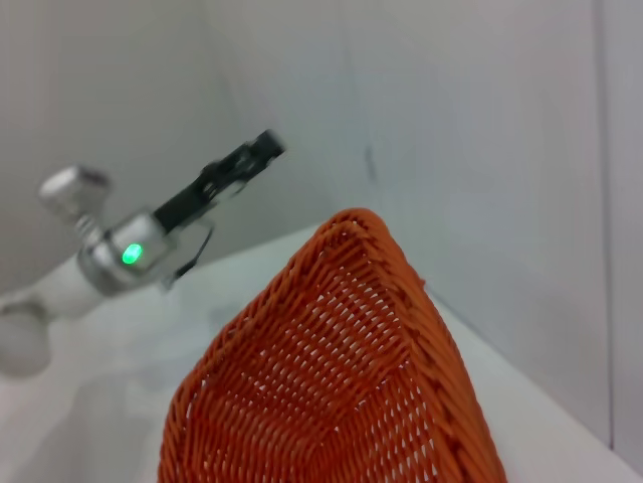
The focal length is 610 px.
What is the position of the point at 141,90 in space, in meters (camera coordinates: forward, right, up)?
(1.070, -0.327, 0.267)

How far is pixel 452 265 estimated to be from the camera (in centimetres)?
61.0

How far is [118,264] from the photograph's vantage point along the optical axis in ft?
2.064

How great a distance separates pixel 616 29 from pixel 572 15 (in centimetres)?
3.0

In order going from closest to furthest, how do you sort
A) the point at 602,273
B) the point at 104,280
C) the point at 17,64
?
the point at 602,273 → the point at 104,280 → the point at 17,64

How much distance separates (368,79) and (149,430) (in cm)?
41.4

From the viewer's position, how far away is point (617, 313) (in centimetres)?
39.2

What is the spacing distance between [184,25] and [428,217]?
0.653 m

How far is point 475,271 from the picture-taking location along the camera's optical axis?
56.6cm

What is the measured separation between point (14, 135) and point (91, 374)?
515mm

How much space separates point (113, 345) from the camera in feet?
2.544

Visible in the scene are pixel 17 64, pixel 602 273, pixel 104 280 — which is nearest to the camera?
pixel 602 273

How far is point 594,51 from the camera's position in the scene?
314 millimetres

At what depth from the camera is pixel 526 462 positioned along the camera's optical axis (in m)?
0.483

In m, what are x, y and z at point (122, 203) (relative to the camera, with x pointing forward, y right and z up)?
(1.162, -0.392, 0.074)

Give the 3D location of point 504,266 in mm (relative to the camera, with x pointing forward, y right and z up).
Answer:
(507, 146, -19)

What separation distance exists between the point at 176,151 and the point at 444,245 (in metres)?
0.704

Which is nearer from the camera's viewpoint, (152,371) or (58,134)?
(152,371)

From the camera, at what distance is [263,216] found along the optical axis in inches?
45.69

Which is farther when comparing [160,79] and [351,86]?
[160,79]

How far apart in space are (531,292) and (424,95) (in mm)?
184

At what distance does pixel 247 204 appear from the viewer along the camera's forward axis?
113.6cm

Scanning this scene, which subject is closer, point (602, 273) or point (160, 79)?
point (602, 273)
